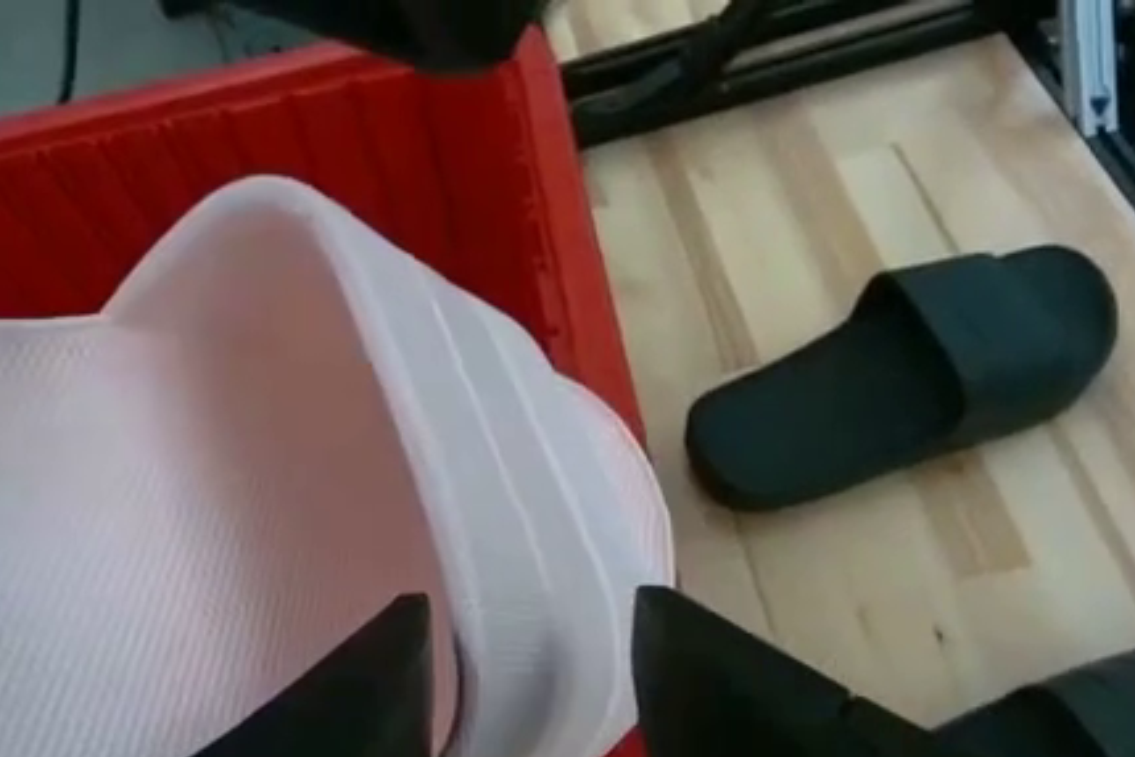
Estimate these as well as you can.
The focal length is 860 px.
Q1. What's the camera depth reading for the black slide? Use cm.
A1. 43.0 cm.

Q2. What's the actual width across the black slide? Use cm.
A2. 10.2 cm.

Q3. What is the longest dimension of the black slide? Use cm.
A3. 23.8 cm.

